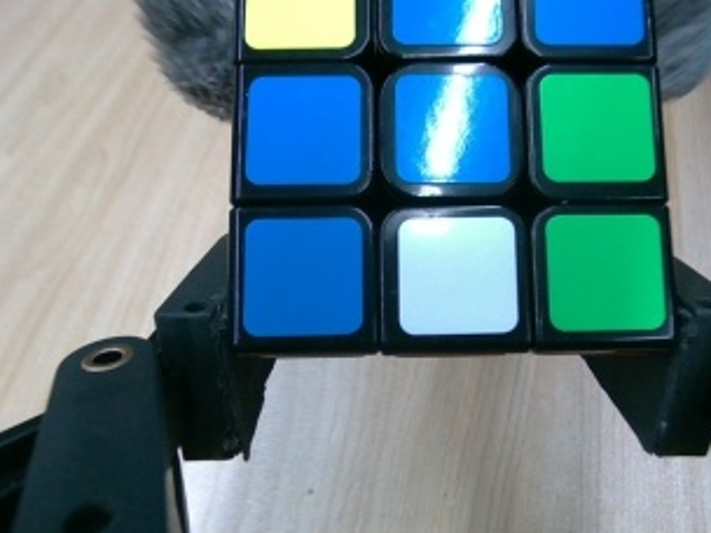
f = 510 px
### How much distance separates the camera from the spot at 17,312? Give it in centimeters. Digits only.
23

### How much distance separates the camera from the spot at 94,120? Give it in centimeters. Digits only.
29

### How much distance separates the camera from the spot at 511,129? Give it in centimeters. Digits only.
7

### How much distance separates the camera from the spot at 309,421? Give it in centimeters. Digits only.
17

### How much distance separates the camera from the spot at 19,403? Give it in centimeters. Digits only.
21

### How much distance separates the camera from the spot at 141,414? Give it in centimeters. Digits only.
6

